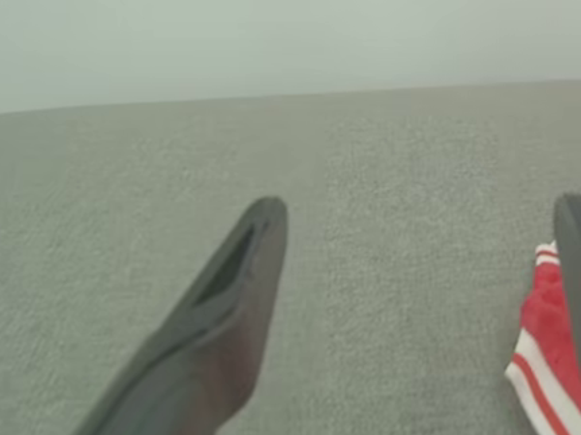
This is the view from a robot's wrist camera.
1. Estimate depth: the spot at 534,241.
26.7 cm
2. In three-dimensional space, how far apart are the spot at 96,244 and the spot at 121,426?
24.9 cm
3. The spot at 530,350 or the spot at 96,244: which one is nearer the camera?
The spot at 530,350
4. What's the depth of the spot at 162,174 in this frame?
36.0 cm
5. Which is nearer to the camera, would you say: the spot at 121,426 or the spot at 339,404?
The spot at 121,426
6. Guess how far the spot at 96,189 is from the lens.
35.6 cm
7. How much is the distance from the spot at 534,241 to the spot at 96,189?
22.0 cm
